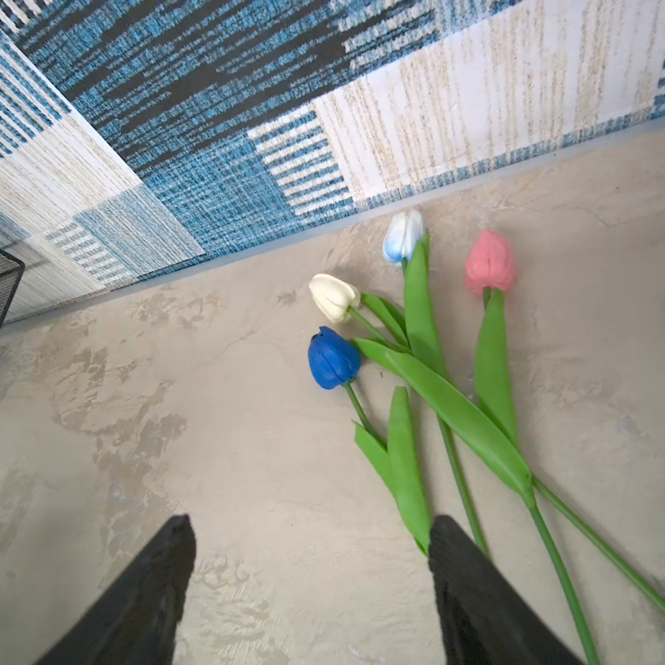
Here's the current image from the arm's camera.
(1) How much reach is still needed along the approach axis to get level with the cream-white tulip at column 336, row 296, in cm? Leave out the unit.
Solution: 21.9
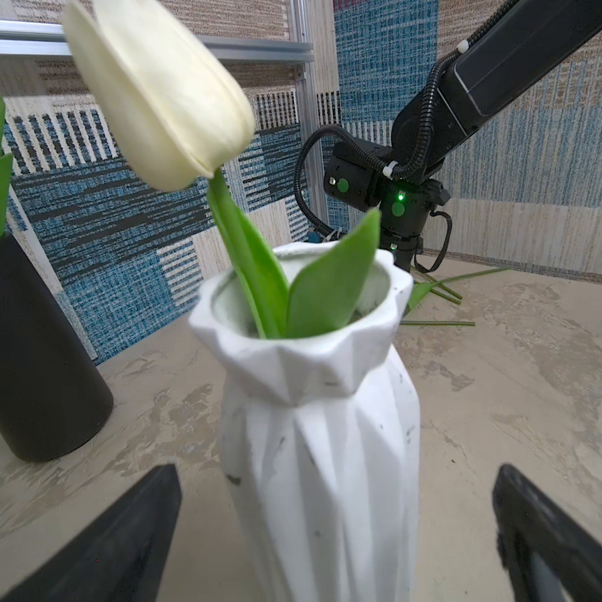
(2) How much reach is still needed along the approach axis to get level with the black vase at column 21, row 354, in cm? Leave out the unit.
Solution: 20.2
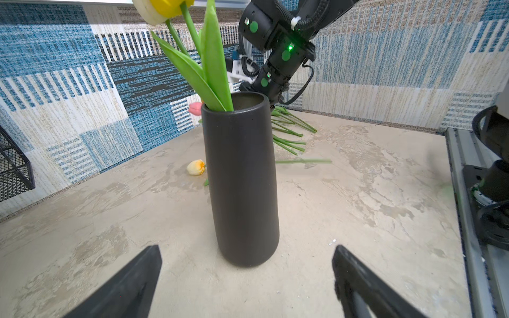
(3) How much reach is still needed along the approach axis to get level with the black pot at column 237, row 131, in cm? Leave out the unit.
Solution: 9.4
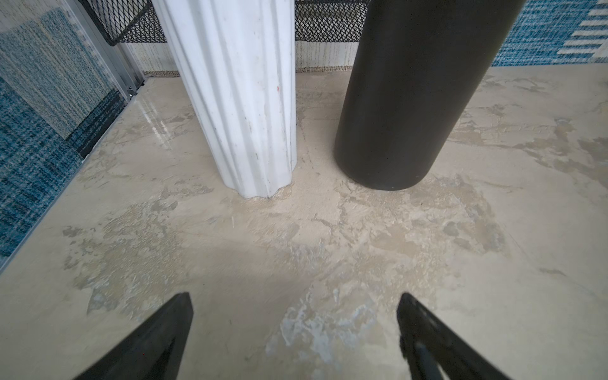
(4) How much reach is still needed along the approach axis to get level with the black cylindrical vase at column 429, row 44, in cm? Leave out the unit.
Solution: 8.3
